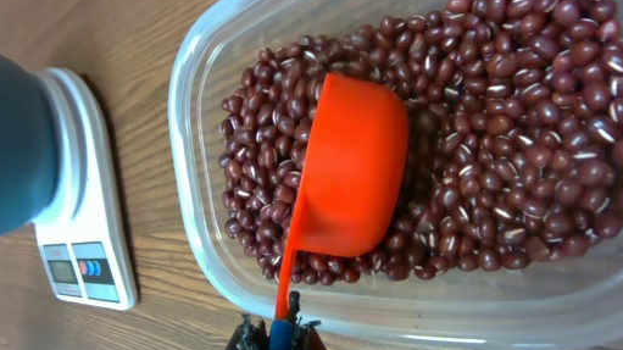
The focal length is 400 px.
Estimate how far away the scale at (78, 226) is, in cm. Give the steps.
Real size ≈ 21.3 cm
Edges: (50, 69), (94, 305)
Apparent size = √((94 - 50)² + (305 - 69)²) = 240 px
Depth = focal length × real size / apparent size = 400 × 21.3 / 240 = 35.5 cm
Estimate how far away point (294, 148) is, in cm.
14.8
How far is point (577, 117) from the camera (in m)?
0.111
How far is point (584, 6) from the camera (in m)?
0.108
